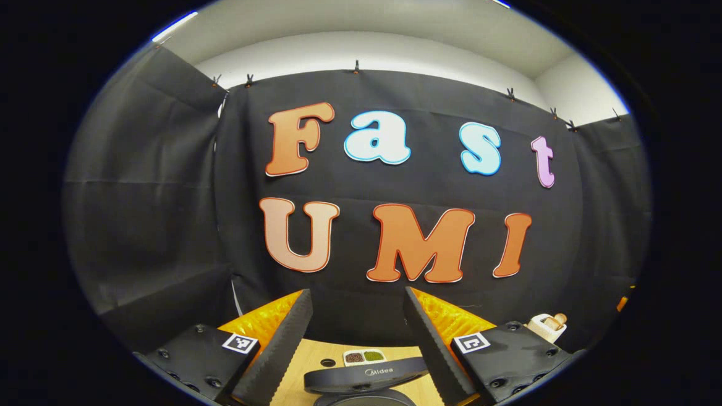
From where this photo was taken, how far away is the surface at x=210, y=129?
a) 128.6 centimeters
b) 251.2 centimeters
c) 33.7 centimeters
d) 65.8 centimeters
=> d
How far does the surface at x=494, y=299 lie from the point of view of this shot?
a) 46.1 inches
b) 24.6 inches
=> b
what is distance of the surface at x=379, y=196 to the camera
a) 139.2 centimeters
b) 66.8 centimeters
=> b
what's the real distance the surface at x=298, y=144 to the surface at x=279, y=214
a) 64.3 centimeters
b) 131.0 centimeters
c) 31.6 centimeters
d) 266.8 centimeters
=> c
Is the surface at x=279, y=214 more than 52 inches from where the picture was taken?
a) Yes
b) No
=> b
